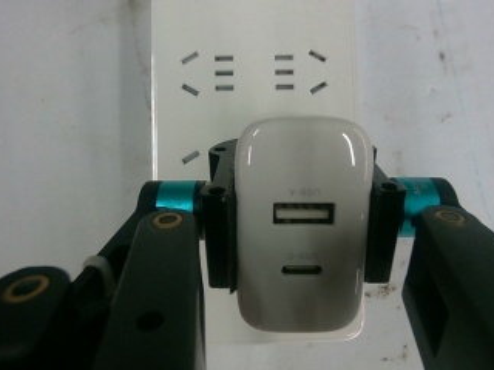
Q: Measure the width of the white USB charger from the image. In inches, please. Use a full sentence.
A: The estimated width of the white USB charger is 1.2 in.
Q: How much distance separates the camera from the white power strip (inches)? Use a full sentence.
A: The photo places the white power strip at a depth of 5.6 in.
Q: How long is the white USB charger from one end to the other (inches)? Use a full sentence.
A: The longest visible dimension of the white USB charger is 2.2 in.
